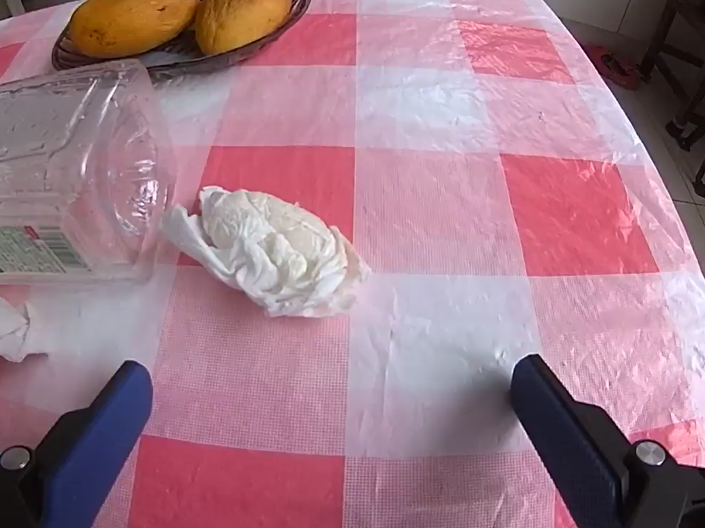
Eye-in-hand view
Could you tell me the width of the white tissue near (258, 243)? 0.030 meters.
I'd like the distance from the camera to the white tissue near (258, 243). 0.116 meters.
